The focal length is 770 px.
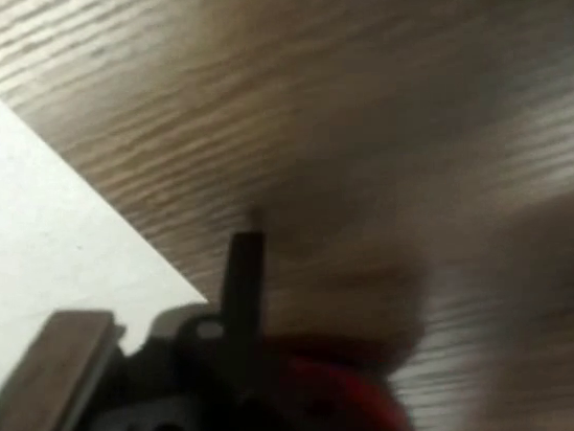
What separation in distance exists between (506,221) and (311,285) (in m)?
0.048

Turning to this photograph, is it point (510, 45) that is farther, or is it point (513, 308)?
point (513, 308)

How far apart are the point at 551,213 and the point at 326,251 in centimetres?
4.7

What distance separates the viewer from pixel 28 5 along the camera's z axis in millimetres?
134

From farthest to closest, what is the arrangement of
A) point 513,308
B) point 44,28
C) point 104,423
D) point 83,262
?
point 83,262, point 513,308, point 44,28, point 104,423

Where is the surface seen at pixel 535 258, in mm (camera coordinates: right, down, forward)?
(50, 9, 151)

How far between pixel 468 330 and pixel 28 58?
0.109m

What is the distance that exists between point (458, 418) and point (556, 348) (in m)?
0.042

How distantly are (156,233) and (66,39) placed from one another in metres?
0.051

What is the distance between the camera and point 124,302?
1.575m

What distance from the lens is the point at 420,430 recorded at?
211mm

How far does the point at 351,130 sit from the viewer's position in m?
0.138

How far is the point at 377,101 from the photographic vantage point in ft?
0.432

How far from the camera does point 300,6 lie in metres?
0.121

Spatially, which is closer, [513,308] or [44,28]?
[44,28]

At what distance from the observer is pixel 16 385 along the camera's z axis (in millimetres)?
107

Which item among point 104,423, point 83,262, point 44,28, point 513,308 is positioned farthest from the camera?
point 83,262

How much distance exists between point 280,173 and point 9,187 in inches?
52.02

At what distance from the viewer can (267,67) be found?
0.132m

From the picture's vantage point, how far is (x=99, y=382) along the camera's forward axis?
108 mm

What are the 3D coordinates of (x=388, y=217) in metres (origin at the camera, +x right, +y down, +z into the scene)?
(0.020, 0.000, 0.152)

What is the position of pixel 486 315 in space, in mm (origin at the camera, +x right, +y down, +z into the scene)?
(44, 22, 168)

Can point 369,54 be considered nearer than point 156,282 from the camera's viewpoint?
Yes
